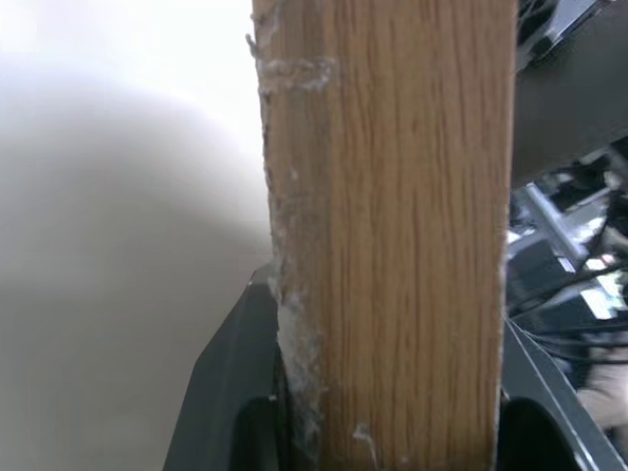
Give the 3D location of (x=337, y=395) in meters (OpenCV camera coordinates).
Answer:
(0.003, 0.023, 0.058)

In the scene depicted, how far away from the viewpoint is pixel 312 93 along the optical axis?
0.198 ft

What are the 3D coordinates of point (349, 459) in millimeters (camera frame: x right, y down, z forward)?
(5, 32, 59)

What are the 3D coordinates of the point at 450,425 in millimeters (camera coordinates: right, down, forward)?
(20, 27, 60)

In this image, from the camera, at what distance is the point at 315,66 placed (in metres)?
0.060

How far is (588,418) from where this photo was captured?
62 mm

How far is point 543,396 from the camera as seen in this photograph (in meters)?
0.064

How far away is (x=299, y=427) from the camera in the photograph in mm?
62

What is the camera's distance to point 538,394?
0.209ft

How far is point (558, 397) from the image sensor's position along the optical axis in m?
0.064

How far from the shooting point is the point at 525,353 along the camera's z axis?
0.070 metres

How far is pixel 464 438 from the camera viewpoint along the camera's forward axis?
0.197ft
